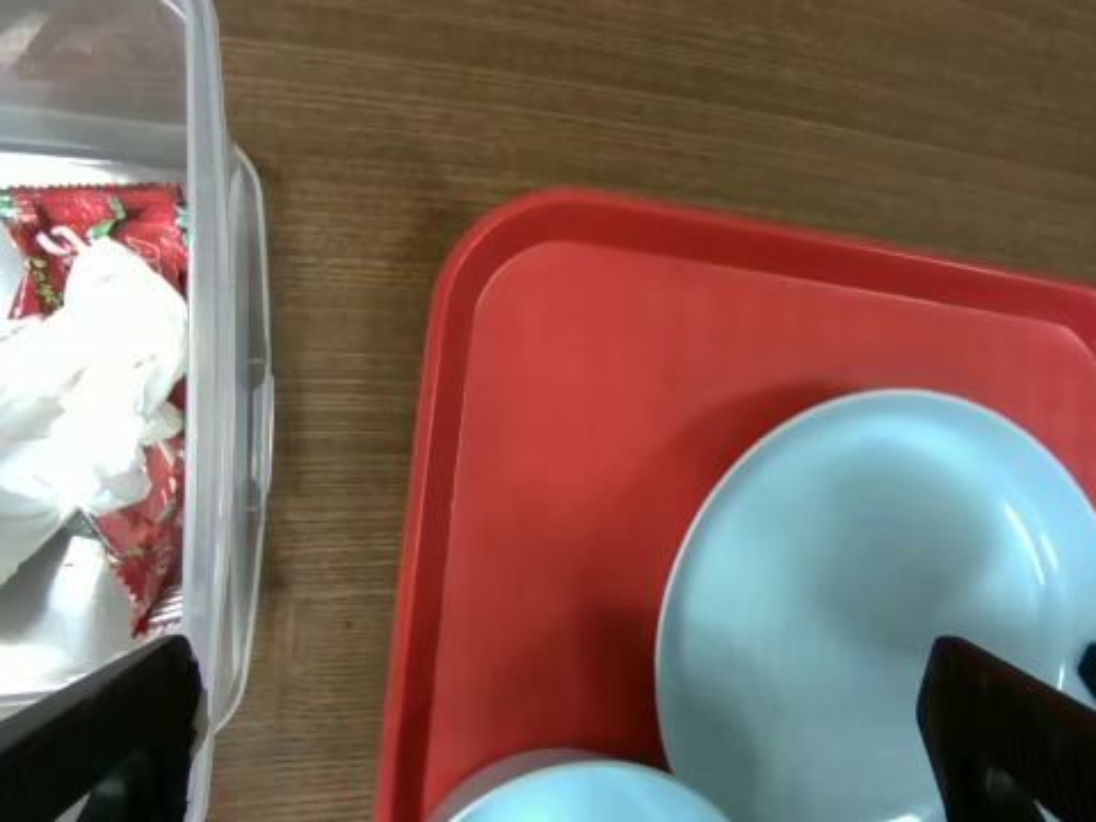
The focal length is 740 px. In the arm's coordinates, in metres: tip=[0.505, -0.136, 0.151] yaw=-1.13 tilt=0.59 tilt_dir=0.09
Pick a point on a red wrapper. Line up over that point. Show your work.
Red wrapper: at (133, 215)
Going straight down, the gripper lands at: (459, 555)
Gap right in the image ≈ -0.096 m
Gap up in the image ≈ 0.097 m
Image right, in the arm's axes = (cos(yaw), sin(yaw)) = (cos(-1.13), sin(-1.13)) = (0.427, -0.904)
Image up, in the arm's axes = (-sin(yaw), cos(yaw)) = (0.904, 0.427)
Move = gap right × image right + gap up × image up = -0.096 × (0.427, -0.904) + 0.097 × (0.904, 0.427) = (0.047, 0.128) m
Goal = tip + move = (0.505, -0.136) + (0.047, 0.128) = (0.552, -0.008) m
Distance to move = √(0.047² + 0.128²) = 0.136 m
Lined up to begin with (within 0.02 m)? 0.136 ≥ 0.02, so no
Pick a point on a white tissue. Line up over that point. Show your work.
White tissue: at (30, 409)
Going straight down, the gripper lands at: (459, 555)
Gap right in the image ≈ -0.115 m
Gap up in the image ≈ 0.042 m
Image right, in the arm's axes = (cos(yaw), sin(yaw)) = (cos(-1.13), sin(-1.13)) = (0.427, -0.904)
Image up, in the arm's axes = (-sin(yaw), cos(yaw)) = (0.904, 0.427)
Move = gap right × image right + gap up × image up = -0.115 × (0.427, -0.904) + 0.042 × (0.904, 0.427) = (-0.011, 0.122) m
Goal = tip + move = (0.505, -0.136) + (-0.011, 0.122) = (0.494, -0.014) m
Distance to move = √((-0.011)² + 0.122²) = 0.122 m
Lined up to begin with (within 0.02 m)? 0.122 ≥ 0.02, so no
